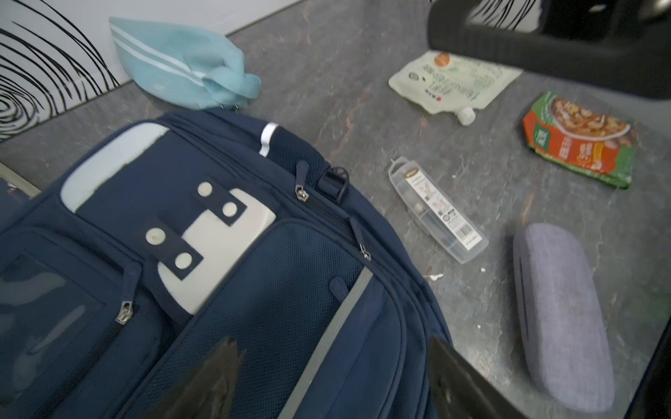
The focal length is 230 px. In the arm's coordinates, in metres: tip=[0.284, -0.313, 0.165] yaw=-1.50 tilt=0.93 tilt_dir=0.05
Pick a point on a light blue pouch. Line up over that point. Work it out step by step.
Light blue pouch: at (182, 61)
Spot straight below the gripper: (328, 344)
Offset right in the picture ≈ -0.215 m
Offset up in the picture ≈ 0.350 m
Picture right, in the arm's axes = (cos(yaw), sin(yaw)) = (cos(-1.50), sin(-1.50)) = (0.071, -0.997)
Picture up, in the arm's axes = (-sin(yaw), cos(yaw)) = (0.997, 0.071)
Move = offset right × picture right + offset up × picture up = -0.215 × (0.071, -0.997) + 0.350 × (0.997, 0.071) = (0.334, 0.239) m
New position = tip + move = (0.284, -0.313) + (0.334, 0.239) = (0.618, -0.074) m
Length of the move = √(0.334² + 0.239²) = 0.411 m
Lined up before moving (within 0.02 m)? 0.411 ≥ 0.02, so no
